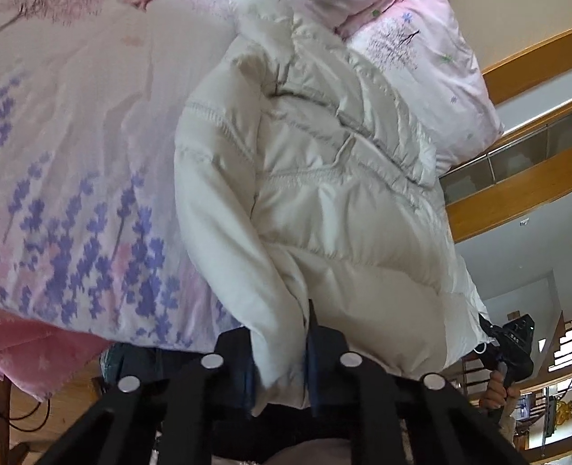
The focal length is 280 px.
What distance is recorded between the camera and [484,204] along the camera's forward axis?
5.179 feet

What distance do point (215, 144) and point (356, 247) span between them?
0.316 ft

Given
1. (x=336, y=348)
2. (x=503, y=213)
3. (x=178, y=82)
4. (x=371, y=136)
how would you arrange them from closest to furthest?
(x=336, y=348), (x=178, y=82), (x=371, y=136), (x=503, y=213)

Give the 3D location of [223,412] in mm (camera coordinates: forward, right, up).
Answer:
(63, -17, -50)

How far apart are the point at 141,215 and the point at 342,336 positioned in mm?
110

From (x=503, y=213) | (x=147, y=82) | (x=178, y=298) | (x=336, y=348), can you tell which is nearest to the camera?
(x=336, y=348)

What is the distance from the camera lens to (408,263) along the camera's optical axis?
20.2 cm

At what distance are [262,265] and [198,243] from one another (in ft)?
0.087

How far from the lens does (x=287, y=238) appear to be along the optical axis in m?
0.135

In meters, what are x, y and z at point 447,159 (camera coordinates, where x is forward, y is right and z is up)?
(0.687, 0.476, 0.216)

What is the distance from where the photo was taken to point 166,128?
159mm

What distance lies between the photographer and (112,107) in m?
0.133

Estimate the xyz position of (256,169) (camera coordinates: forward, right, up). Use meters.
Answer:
(0.143, -0.016, 0.034)

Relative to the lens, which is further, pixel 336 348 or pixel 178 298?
pixel 178 298

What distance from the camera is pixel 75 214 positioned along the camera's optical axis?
94mm

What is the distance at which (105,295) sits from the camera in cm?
9.6

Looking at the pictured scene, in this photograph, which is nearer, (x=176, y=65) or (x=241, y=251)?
(x=241, y=251)

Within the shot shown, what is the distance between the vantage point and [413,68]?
1.555ft

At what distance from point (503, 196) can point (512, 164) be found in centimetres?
24.3

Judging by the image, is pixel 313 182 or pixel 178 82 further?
pixel 178 82

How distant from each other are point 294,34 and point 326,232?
0.234 meters

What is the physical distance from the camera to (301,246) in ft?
0.451

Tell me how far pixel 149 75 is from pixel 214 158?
0.399ft
